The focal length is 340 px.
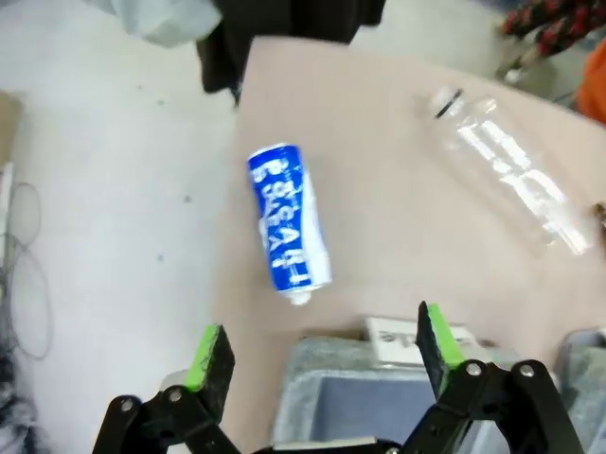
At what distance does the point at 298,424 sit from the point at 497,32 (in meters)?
1.863

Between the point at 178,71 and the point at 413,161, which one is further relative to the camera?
the point at 178,71

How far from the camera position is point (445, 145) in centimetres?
35.2

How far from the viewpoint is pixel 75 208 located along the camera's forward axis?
116.7cm

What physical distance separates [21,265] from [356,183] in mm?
1539

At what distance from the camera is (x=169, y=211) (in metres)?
1.176

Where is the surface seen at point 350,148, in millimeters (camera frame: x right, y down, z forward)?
(50, -88, 349)

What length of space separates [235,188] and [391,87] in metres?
0.206

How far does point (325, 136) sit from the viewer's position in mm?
349

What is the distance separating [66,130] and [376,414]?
151.4 cm

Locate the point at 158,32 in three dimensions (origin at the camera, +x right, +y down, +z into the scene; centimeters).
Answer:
(-18.2, -25.2, 35.6)

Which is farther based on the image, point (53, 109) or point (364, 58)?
point (53, 109)

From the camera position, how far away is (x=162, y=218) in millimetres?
1175

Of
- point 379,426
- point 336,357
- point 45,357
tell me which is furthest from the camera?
point 45,357

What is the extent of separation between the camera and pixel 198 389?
0.312 ft

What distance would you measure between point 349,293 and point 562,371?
30.7 centimetres

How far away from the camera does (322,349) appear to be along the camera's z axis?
0.954ft

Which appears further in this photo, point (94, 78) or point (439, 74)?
point (94, 78)

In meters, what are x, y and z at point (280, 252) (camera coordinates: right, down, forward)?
(-0.019, 0.017, 0.292)

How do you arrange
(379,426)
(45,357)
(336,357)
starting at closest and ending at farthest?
(336,357) → (379,426) → (45,357)

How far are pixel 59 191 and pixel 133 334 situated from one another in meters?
0.666

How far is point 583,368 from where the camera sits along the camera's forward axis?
28.9cm

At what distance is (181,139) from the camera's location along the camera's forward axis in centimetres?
118.8
